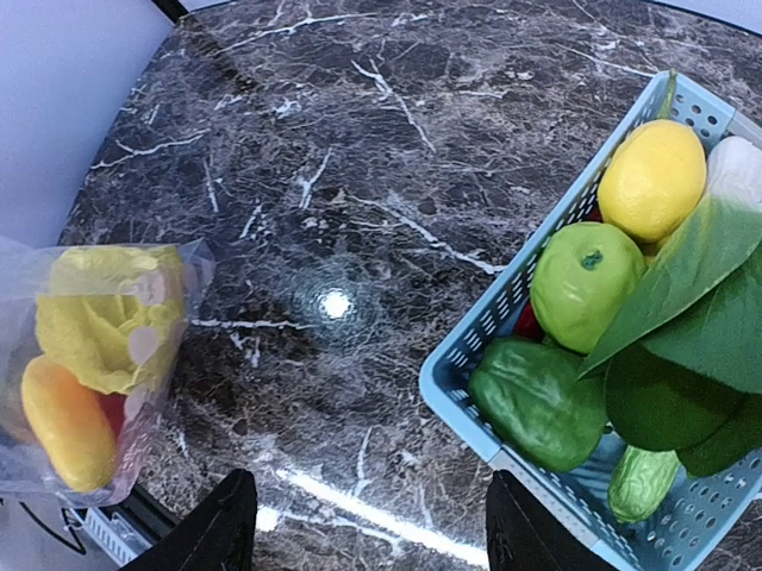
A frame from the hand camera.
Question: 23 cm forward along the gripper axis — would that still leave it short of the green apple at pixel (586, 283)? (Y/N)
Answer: N

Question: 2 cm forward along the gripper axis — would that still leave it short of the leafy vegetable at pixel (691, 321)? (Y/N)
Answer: Y

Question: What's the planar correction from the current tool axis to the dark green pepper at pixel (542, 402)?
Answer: right by 9.3 cm / down by 5.8 cm

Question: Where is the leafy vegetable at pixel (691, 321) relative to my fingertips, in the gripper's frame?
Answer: right by 11.3 cm / up by 2.7 cm / forward by 3.5 cm

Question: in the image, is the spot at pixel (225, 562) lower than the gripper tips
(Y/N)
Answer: Y

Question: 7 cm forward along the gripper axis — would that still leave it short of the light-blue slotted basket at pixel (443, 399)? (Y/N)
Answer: Y

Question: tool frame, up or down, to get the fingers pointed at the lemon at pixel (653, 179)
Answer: up

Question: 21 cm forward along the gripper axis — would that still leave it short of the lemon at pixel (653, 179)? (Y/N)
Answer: N

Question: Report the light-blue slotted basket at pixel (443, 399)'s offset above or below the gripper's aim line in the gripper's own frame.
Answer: down by 6.2 cm

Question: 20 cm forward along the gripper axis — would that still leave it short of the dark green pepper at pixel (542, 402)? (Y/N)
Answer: N

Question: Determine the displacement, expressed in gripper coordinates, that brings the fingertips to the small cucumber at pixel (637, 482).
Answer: right by 16.6 cm / down by 10.8 cm / forward by 6.3 cm

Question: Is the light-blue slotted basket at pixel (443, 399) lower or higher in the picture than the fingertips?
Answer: higher

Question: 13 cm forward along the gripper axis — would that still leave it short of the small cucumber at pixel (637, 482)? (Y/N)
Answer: N

